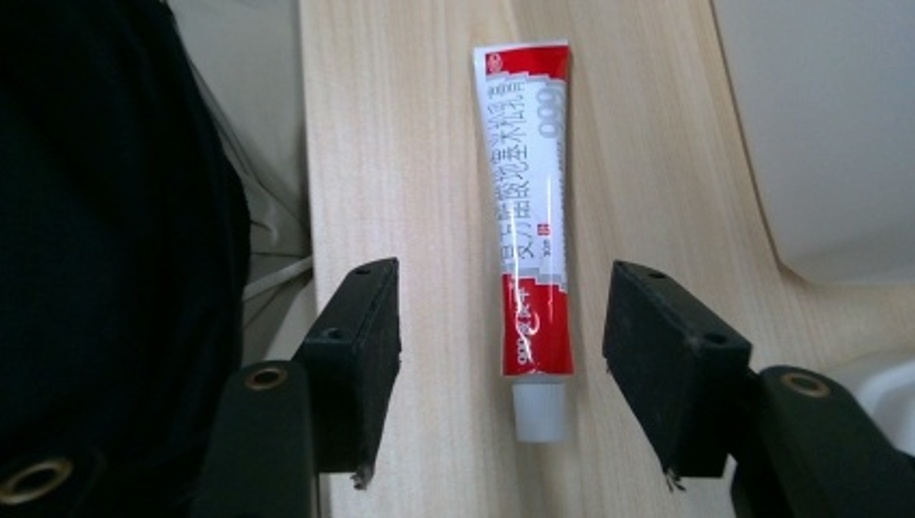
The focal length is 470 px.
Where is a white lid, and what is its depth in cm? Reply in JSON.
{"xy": [538, 398], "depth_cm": 13.2}
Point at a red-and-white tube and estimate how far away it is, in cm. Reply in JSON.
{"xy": [523, 70], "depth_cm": 16.3}
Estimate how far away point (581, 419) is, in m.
0.146
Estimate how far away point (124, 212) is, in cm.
21.0
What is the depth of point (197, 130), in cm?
25.8
